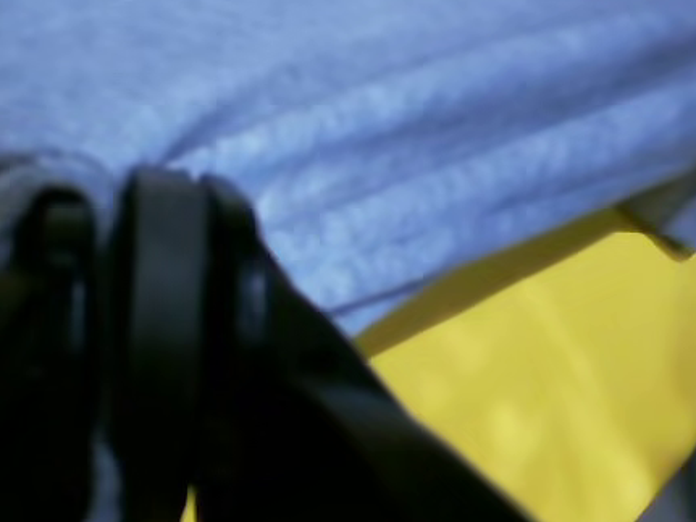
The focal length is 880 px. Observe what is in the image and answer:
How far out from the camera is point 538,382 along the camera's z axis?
14.13 inches

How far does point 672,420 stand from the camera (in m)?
0.402

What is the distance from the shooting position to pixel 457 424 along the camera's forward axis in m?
0.324

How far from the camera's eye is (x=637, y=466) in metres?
0.378

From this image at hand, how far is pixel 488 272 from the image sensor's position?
0.358 metres

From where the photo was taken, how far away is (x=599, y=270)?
0.404m

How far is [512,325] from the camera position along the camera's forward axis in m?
0.359

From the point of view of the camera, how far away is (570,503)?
1.143 ft
